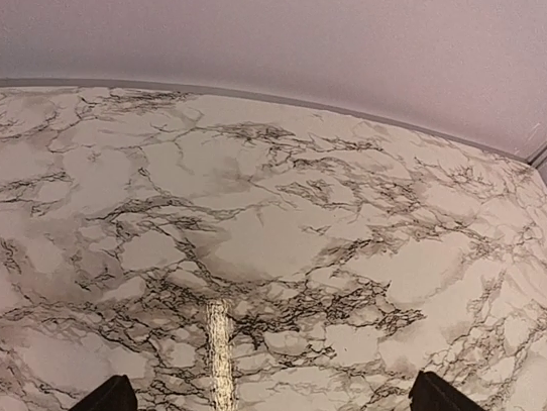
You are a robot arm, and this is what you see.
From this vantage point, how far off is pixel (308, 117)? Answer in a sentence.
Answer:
It's 47.8 centimeters away.
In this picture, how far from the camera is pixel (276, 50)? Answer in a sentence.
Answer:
It's 45.4 centimeters away.
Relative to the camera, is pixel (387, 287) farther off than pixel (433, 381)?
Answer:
Yes
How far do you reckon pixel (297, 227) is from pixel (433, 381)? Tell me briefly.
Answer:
roughly 27.9 centimeters
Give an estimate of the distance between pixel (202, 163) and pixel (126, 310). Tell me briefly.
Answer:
~18.2 centimeters
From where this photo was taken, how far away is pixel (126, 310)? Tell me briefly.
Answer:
25.6 centimeters from the camera.
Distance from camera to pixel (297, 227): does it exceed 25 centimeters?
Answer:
Yes
